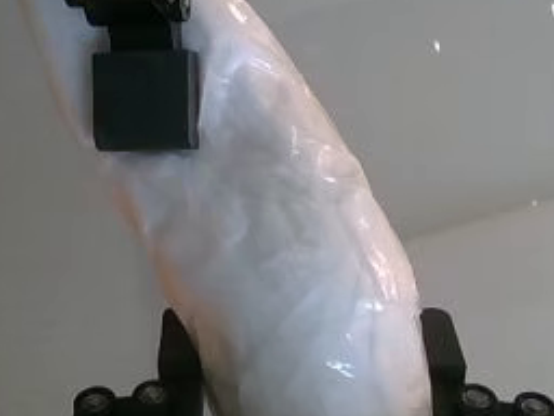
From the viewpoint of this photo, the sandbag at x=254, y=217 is 0.153 m away.
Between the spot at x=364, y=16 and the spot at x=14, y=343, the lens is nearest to the spot at x=14, y=343.
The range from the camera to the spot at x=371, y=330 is 0.147 m.
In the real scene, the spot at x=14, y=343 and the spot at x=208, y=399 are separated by 0.696 m, point to point.
